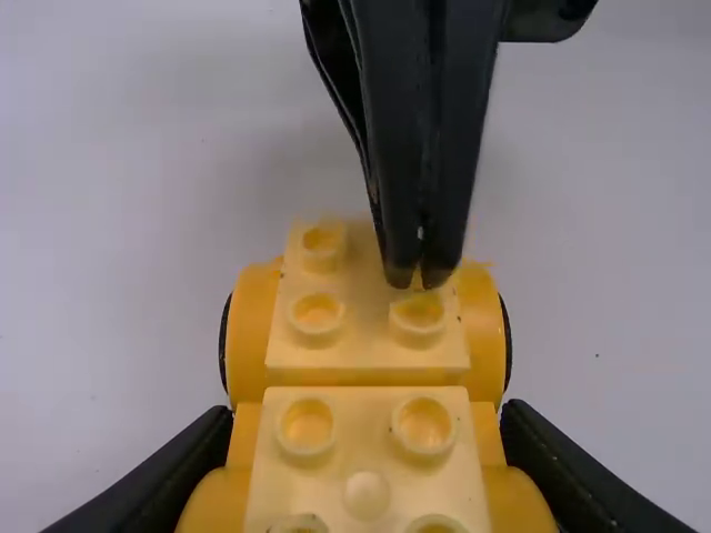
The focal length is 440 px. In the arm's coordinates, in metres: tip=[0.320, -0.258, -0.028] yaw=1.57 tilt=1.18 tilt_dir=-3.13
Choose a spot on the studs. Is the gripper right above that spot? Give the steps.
Studs: pixel (316, 317)
Going straight down, the gripper lands at: (367, 428)
Gap right in the picture: about -0.007 m
Gap up in the picture: about 0.008 m
Picture right, in the arm's axes = (cos(yaw), sin(yaw)) = (cos(1.57), sin(1.57)) = (0.001, 1.000)
Picture up, in the arm's axes = (-sin(yaw), cos(yaw)) = (-1.000, 0.001)
Move = gap right * picture right + gap up * picture up = -0.007 * (0.001, 1.000) + 0.008 * (-1.000, 0.001) = (-0.008, -0.007) m
Target = tip + move = (0.320, -0.258) + (-0.008, -0.007) = (0.312, -0.265) m
Length of the move = sqrt((-0.008)^2 + (-0.007)^2) = 0.011 m
Lined up (within 0.02 m)? 0.011 < 0.02, so yes
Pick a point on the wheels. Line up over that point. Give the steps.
Wheels: pixel (508, 339)
Going straight down, the gripper lands at: (367, 428)
Gap right in the picture: about 0.030 m
Gap up in the picture: about 0.012 m
Picture right, in the arm's axes = (cos(yaw), sin(yaw)) = (cos(1.57), sin(1.57)) = (0.001, 1.000)
Picture up, in the arm's axes = (-sin(yaw), cos(yaw)) = (-1.000, 0.001)
Move = gap right * picture right + gap up * picture up = 0.030 * (0.001, 1.000) + 0.012 * (-1.000, 0.001) = (-0.012, 0.030) m
Target = tip + move = (0.320, -0.258) + (-0.012, 0.030) = (0.308, -0.228) m
Length of the move = sqrt((-0.012)^2 + 0.030^2) = 0.032 m
Lined up before moving (within 0.02 m)? 0.032 >= 0.02, so no
